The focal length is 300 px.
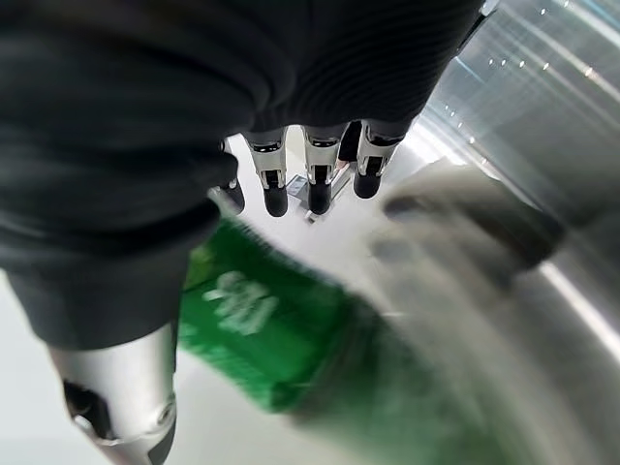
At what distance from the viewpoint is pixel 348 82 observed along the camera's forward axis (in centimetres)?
7.4

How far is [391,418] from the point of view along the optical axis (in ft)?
0.29

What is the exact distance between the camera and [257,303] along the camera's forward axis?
10.6 cm

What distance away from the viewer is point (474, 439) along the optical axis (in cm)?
12.6

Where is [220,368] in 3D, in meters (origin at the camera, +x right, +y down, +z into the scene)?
(-0.020, 0.032, 0.080)

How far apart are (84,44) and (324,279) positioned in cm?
6.9

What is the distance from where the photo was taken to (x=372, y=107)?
0.09m

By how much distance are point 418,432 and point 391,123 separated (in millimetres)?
99

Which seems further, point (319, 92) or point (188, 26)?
point (319, 92)

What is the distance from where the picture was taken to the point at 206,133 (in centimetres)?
4.7

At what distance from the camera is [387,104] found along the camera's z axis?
91 mm

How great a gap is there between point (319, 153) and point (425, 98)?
6.6cm

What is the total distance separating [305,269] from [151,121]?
0.198 ft

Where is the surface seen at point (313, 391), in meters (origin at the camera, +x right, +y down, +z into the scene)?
(0.005, 0.036, 0.077)

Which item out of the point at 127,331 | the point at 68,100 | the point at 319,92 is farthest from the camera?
the point at 319,92

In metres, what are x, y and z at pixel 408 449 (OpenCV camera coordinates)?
(0.031, 0.056, 0.085)

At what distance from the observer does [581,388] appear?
17.5 cm

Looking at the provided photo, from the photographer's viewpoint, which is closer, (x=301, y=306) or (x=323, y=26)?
(x=323, y=26)

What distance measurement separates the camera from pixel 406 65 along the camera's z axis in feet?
0.23

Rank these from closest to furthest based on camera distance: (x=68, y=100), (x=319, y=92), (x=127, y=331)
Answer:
(x=68, y=100) → (x=127, y=331) → (x=319, y=92)

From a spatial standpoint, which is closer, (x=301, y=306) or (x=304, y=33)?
(x=304, y=33)

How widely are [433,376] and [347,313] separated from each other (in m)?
0.05

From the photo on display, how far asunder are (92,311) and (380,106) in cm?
8.9
